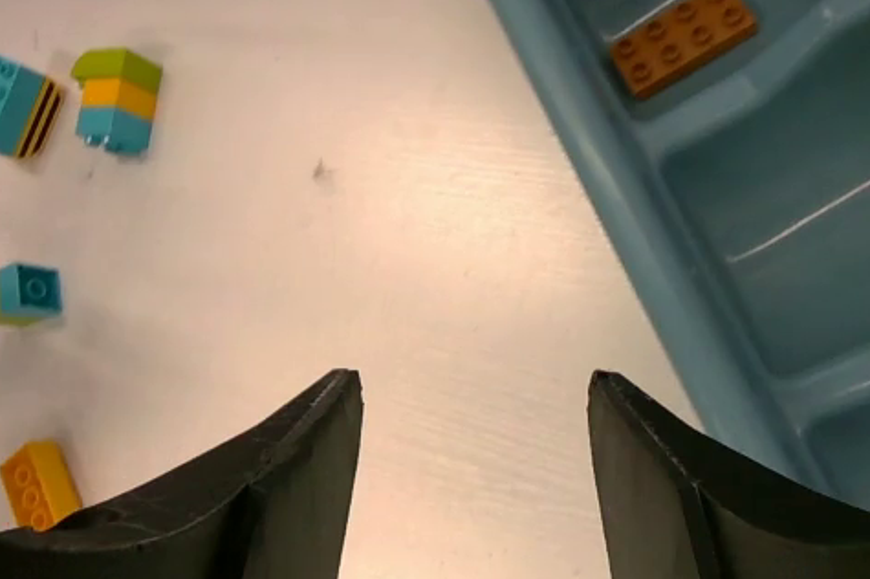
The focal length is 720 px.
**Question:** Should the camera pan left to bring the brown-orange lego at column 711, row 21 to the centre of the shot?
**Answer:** no

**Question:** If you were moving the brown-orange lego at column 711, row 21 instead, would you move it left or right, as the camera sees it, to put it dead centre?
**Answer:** left

